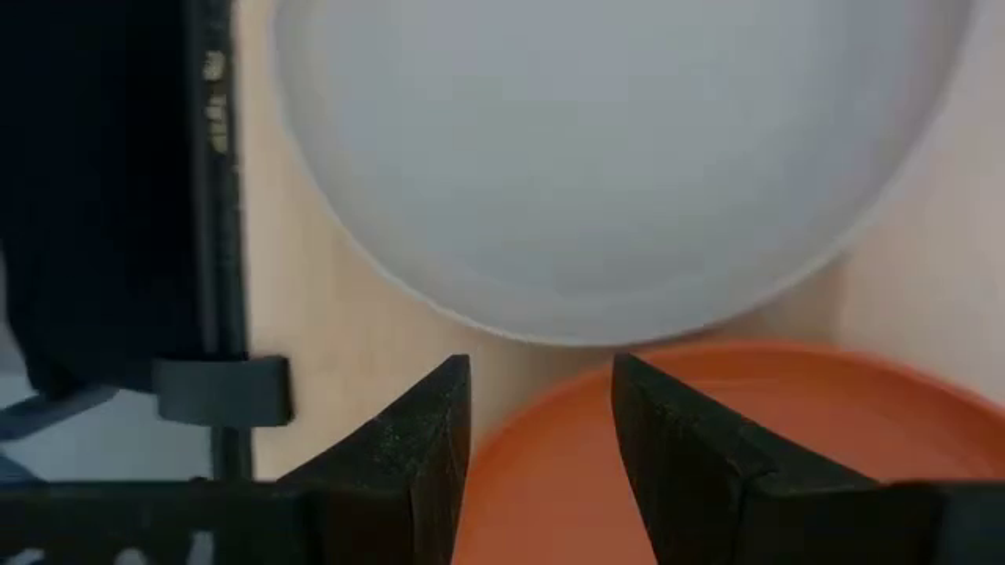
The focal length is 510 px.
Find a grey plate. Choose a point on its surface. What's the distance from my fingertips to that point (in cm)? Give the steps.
Where the fingertips would meet: pixel (548, 371), depth ≈ 10.9 cm
Grey plate: pixel (630, 157), depth ≈ 15.7 cm
Ahead = object depth - fingertip depth = 15.7 - 10.9 = 4.8 cm
Right of the fingertips ≈ 3.0 cm
Down from the fingertips ≈ -5.8 cm
Distance = sqrt(ahead^2 + right^2 + down^2) = sqrt(4.8^2 + 3.0^2 + (-5.8)^2) = 8.1 cm
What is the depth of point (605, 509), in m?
0.169
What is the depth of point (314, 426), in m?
0.199
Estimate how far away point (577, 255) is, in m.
0.165
